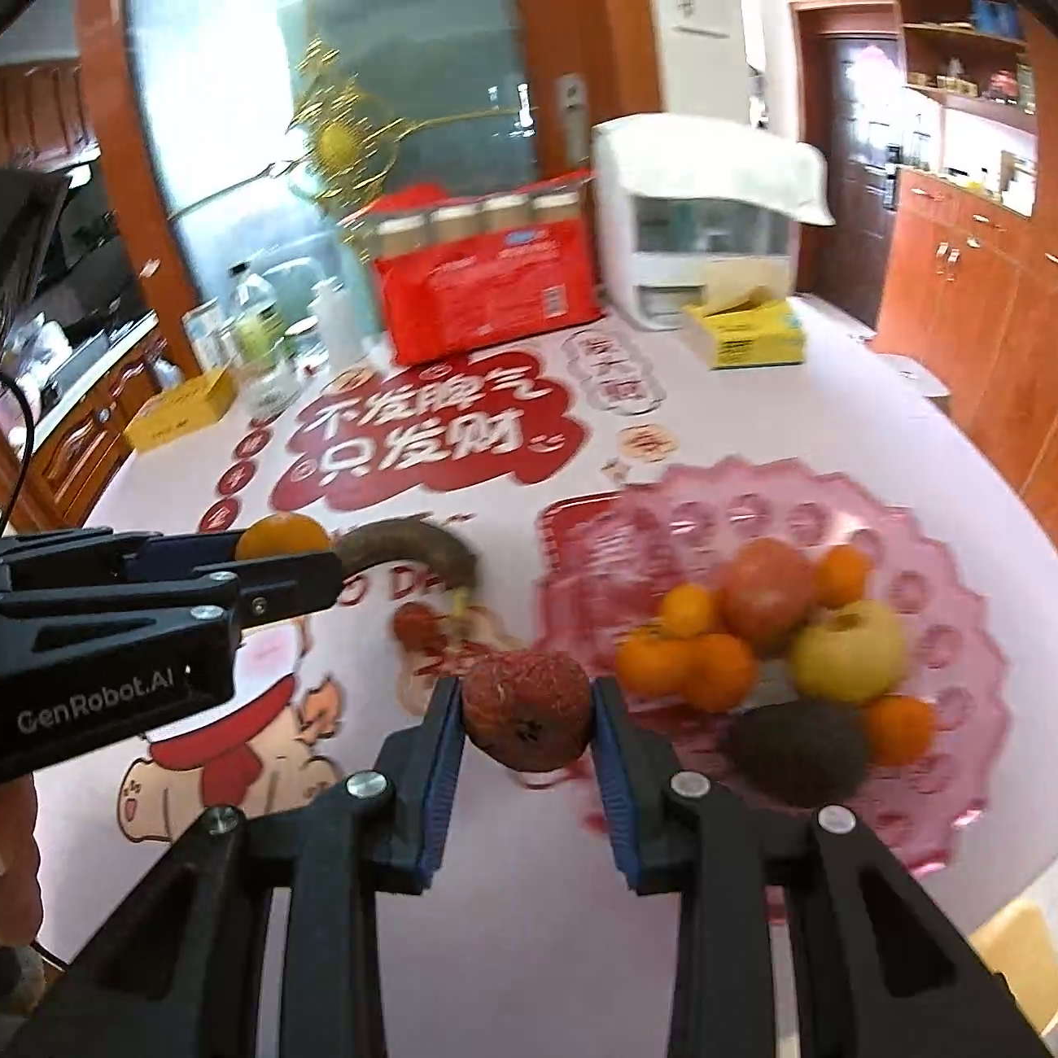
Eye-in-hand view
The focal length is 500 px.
the wrinkled red fruit at pixel x=526, y=710 aperture needed: 1.1 in
measured distance the dark avocado at pixel x=797, y=749 to the yellow apple at pixel x=846, y=651: 2.3 in
far object the pink scalloped tray at pixel x=948, y=586 vs the dark avocado at pixel x=797, y=749: the pink scalloped tray
